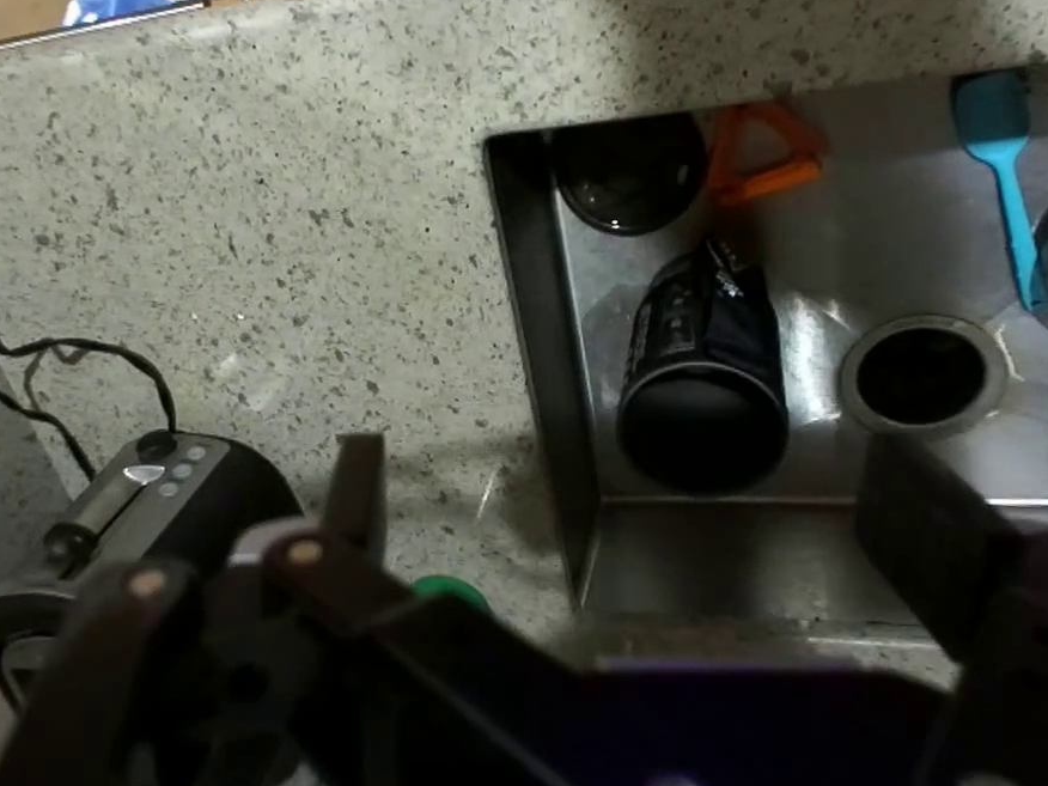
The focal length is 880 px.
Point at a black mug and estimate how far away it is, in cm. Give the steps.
Pixel: (700, 406)
Opposite edges: (626, 374), (780, 358)
Span in pixels = sqrt((780 - 626)**2 + (374 - 358)**2) = 155 px
Physical span ~ 9.9 cm
Depth = focal length * physical span / span in pixels = 880 * 9.9 / 155 = 56.2 cm
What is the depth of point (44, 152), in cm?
58.5
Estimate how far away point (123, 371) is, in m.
0.666
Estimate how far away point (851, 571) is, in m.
0.681
